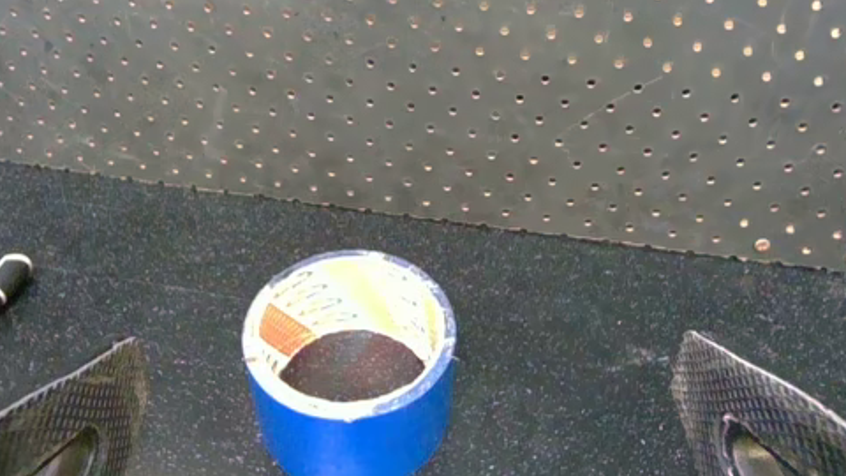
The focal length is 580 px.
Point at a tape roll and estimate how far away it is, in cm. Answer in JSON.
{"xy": [346, 291], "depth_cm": 27.0}
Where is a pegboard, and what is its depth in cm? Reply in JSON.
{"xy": [628, 46], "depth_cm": 30.7}
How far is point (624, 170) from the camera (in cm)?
33.8
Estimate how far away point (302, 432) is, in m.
0.202
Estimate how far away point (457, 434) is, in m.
0.243
